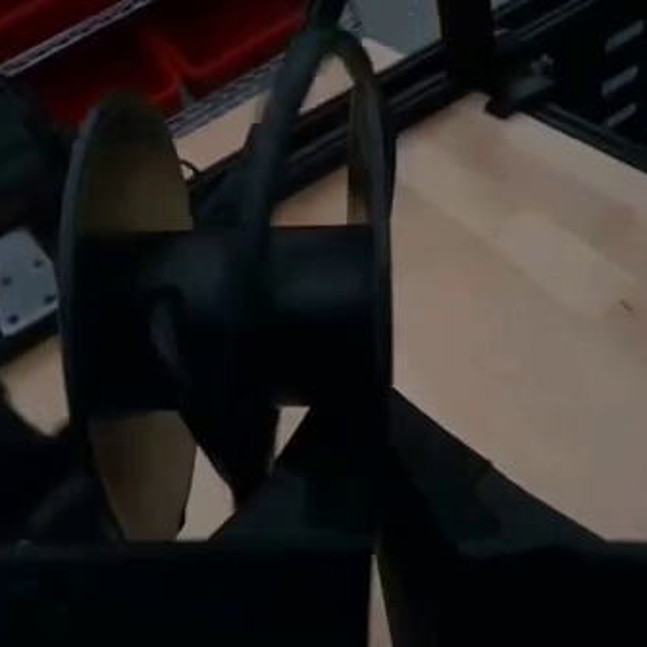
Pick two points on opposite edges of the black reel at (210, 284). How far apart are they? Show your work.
True size ≈ 5.2 cm
Opposite edges: (60, 284), (389, 284)
Size in pixels = 389 - 60 = 329 px
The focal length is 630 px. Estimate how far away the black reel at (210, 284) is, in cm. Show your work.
Depth = focal length × true size / size in pixels = 630 × 5.2 / 329 = 10.0 cm
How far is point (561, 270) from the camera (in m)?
0.388
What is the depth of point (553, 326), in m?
0.363
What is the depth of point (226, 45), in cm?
189.6
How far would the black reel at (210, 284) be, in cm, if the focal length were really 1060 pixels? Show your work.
Depth = focal length × true size / size in pixels = 1060 × 5.2 / 329 = 16.8 cm
